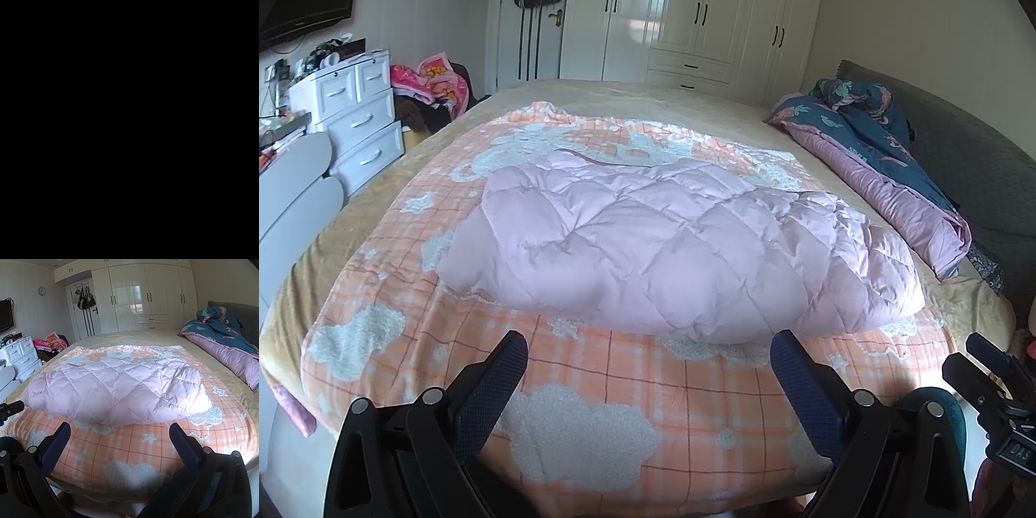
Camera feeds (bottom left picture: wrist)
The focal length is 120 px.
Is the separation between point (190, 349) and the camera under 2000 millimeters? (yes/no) yes
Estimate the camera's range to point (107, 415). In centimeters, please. 27.0
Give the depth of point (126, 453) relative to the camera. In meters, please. 0.248
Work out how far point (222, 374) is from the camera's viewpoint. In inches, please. 19.3
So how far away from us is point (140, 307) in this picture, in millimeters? 2281
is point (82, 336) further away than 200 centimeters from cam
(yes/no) yes
